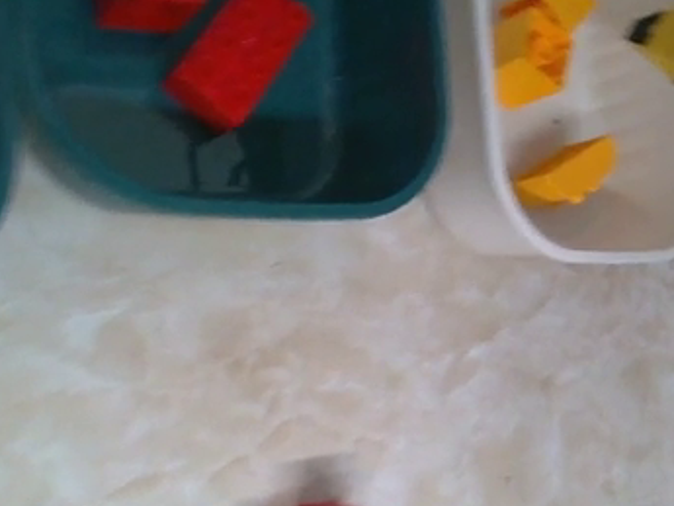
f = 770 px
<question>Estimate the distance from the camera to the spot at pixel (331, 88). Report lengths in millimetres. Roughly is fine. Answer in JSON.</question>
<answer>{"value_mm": 359}</answer>
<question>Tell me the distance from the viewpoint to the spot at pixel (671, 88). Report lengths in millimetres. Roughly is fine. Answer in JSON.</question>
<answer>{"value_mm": 421}</answer>
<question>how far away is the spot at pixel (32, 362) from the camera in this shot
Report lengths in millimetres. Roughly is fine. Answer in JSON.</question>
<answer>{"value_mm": 277}</answer>
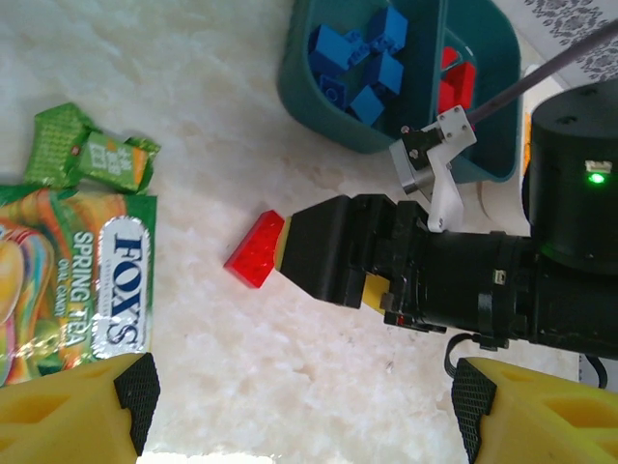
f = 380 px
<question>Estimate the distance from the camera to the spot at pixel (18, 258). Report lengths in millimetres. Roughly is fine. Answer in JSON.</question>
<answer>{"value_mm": 223}</answer>
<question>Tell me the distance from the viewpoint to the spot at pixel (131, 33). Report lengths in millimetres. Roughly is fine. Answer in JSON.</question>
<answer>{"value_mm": 302}</answer>
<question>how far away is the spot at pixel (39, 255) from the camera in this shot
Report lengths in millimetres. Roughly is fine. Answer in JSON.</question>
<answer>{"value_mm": 229}</answer>
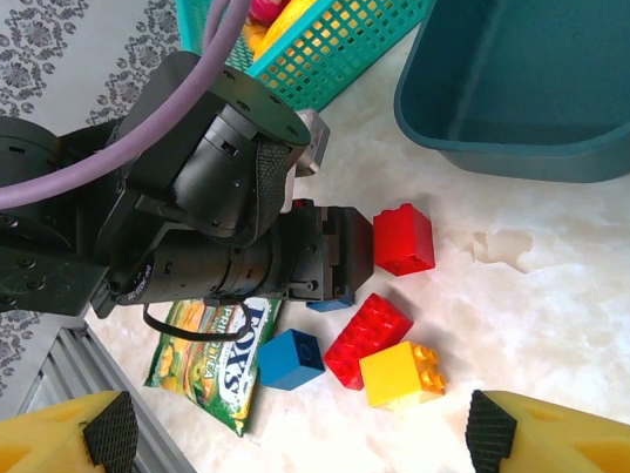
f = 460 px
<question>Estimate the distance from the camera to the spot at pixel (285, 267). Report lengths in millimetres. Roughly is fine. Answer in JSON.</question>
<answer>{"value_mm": 290}</answer>
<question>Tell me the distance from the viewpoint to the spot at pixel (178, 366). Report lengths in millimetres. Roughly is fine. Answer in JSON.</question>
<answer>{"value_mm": 429}</answer>
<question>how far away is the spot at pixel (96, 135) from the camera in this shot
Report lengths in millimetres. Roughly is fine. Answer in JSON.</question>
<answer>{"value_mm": 217}</answer>
